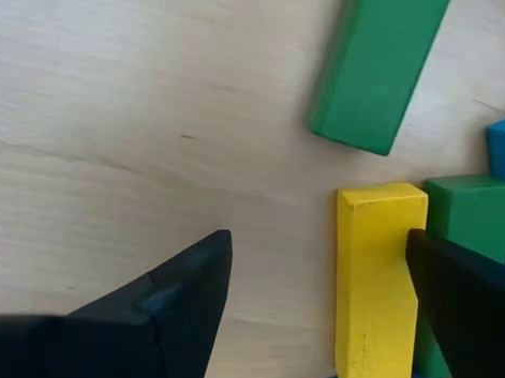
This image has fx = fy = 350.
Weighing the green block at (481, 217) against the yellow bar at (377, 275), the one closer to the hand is the yellow bar.
